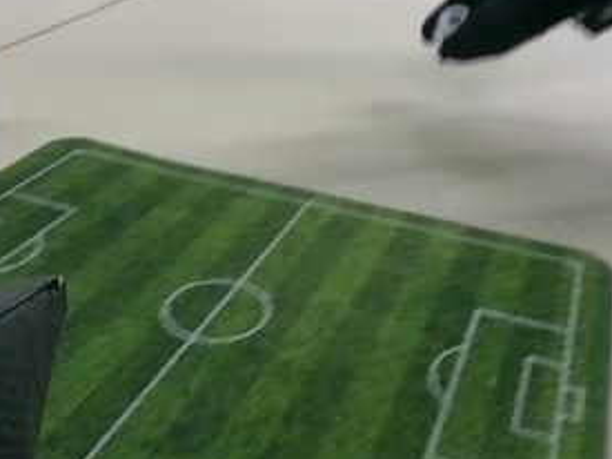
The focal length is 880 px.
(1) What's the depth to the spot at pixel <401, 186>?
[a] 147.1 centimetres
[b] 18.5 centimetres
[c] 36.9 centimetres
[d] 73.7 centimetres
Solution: c
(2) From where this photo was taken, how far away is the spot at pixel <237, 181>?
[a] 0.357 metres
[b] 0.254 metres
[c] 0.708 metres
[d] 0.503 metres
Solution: a
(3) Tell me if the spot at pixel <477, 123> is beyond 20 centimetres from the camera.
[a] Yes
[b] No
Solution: a
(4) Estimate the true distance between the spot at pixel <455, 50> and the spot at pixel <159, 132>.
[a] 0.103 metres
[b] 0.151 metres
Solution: b
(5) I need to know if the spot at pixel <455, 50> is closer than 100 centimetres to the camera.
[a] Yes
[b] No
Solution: a
